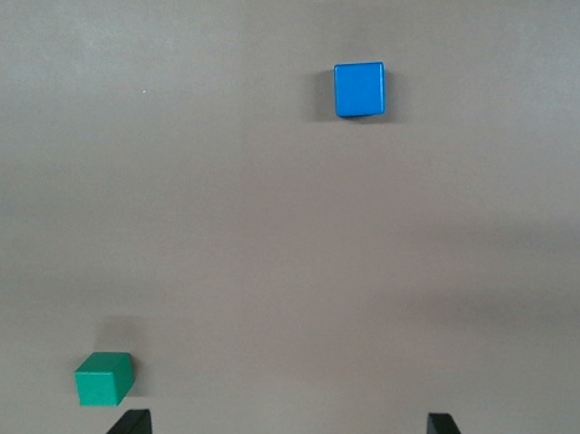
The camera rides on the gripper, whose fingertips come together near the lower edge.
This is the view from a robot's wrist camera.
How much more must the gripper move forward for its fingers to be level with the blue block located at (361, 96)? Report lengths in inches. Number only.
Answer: 12.9
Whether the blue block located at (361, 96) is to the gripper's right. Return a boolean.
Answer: True
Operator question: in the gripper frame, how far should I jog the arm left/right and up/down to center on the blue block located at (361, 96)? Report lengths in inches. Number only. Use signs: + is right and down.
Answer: 2.0, -7.2
